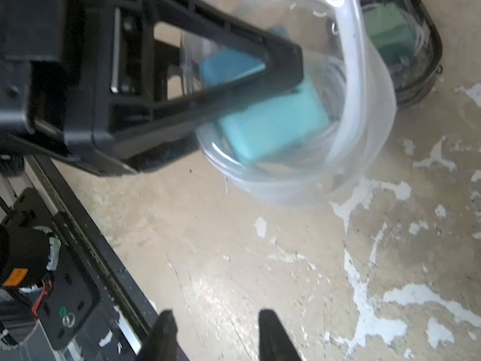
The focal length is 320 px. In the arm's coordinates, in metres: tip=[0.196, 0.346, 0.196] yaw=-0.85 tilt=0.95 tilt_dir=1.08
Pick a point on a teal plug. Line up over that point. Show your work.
Teal plug: at (273, 122)
Going straight down, the gripper lands at: (318, 307)
Gap right in the image ≈ 0.018 m (measured in the arm's xy plane; from this camera angle, the point appears left of the landing spot)
Gap up in the image ≈ 0.068 m
Image right, in the arm's axes = (cos(yaw), sin(yaw)) = (cos(-0.85), sin(-0.85)) = (0.660, -0.751)
Image up, in the arm's axes = (-sin(yaw), cos(yaw)) = (0.751, 0.660)
Move = gap right × image right + gap up × image up = 0.018 × (0.660, -0.751) + 0.068 × (0.751, 0.660) = (0.063, 0.031) m
Target = tip + move = (0.196, 0.346) + (0.063, 0.031) = (0.259, 0.377) m
Length of the move = √(0.063² + 0.031²) = 0.070 m
Already lined up (within 0.02 m)? 0.070 ≥ 0.02, so no
